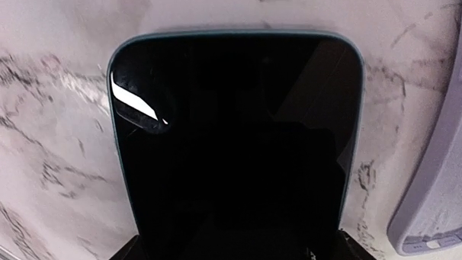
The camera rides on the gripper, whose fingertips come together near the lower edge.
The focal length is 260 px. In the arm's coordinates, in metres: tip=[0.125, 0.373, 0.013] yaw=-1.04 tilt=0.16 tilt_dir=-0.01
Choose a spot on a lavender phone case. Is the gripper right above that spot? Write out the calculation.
Lavender phone case: at (443, 207)
Where the gripper would land: (240, 251)
Error right in the image ~ 0.107 m
Error up in the image ~ 0.000 m
Image right, in the arm's axes = (cos(yaw), sin(yaw)) = (cos(-1.04), sin(-1.04)) = (0.506, -0.862)
Image up, in the arm's axes = (-sin(yaw), cos(yaw)) = (0.862, 0.506)
Move = error right * image right + error up * image up = 0.107 * (0.506, -0.862) + 0.000 * (0.862, 0.506) = (0.054, -0.092) m
New position = tip + move = (0.125, 0.373) + (0.054, -0.092) = (0.179, 0.281) m
Distance to move = sqrt(0.054**2 + (-0.092)**2) = 0.107 m
Lined up (within 0.02 m)? 0.107 >= 0.02, so no
